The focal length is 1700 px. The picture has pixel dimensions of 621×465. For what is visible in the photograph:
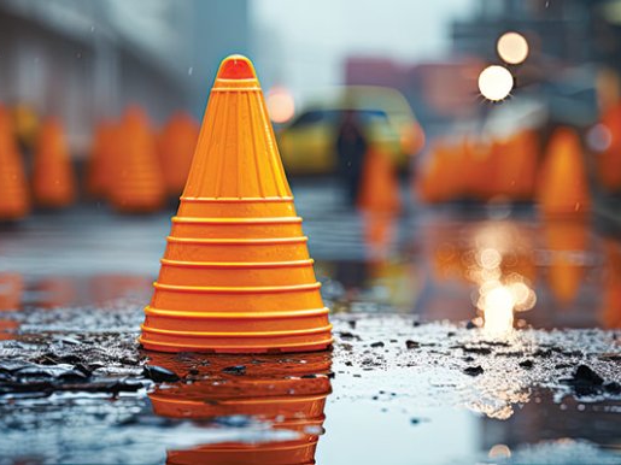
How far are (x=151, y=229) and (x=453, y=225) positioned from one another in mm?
3964

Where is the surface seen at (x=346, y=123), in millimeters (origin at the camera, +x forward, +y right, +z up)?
(30483, 646, 1953)

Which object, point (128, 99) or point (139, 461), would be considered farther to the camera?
point (128, 99)

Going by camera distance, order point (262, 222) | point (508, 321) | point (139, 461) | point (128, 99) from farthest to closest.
point (128, 99) → point (508, 321) → point (262, 222) → point (139, 461)

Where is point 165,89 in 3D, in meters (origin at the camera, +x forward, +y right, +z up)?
(72.38, -6.17, 6.10)

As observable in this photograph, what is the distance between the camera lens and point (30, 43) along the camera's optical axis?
1678 inches

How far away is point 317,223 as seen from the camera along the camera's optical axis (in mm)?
21956

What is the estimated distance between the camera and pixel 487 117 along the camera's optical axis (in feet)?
219

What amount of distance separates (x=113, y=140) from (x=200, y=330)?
75.9 feet

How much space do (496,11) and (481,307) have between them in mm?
63819

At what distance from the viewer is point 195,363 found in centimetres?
683

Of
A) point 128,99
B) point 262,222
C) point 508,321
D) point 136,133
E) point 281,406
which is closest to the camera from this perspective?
point 281,406

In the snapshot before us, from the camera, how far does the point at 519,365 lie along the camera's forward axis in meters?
6.95

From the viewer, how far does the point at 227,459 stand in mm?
4717

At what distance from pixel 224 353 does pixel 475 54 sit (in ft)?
193

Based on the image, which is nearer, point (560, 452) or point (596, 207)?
point (560, 452)

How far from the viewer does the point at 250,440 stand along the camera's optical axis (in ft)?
16.5

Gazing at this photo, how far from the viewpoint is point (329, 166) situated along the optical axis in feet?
122

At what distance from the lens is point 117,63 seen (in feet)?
179

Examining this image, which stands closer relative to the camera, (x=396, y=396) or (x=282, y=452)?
(x=282, y=452)

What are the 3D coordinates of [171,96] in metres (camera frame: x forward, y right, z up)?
(74.08, -6.05, 5.92)

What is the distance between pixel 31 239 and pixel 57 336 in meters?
9.93

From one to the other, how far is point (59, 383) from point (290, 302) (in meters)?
1.47
